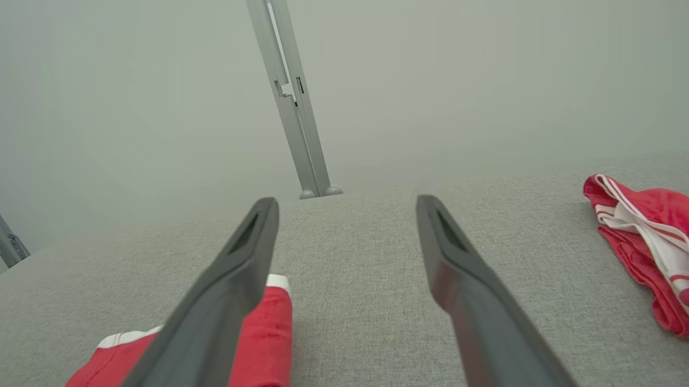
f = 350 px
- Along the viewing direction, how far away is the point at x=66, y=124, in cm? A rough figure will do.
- 84cm.
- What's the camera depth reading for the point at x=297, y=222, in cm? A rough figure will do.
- 44cm.
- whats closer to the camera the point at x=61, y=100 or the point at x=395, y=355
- The point at x=395, y=355.
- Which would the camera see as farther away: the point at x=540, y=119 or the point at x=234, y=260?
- The point at x=540, y=119.
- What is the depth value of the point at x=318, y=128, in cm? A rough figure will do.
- 77cm.
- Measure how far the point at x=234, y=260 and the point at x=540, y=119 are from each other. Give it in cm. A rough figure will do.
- 76cm.
